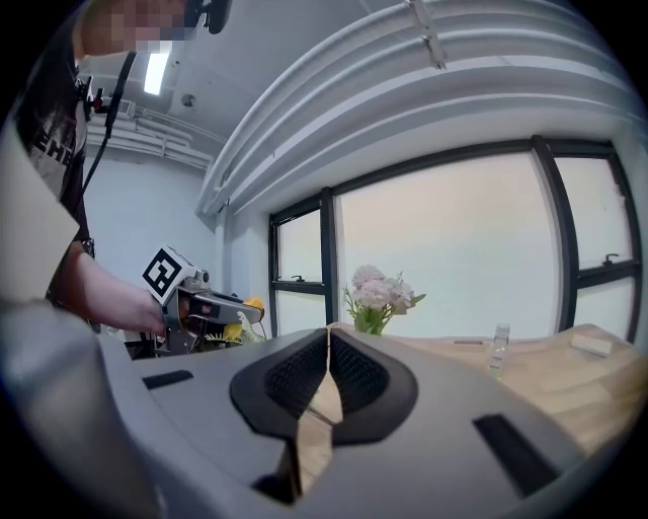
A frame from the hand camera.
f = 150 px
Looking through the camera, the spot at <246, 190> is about 1.55 m away.
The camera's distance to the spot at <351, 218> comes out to 1.25 m.
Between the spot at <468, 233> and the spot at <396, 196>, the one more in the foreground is the spot at <468, 233>.
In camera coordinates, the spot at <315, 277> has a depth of 1.43 m.
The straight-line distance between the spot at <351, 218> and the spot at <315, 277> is 0.63 m.
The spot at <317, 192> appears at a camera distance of 1.36 m.
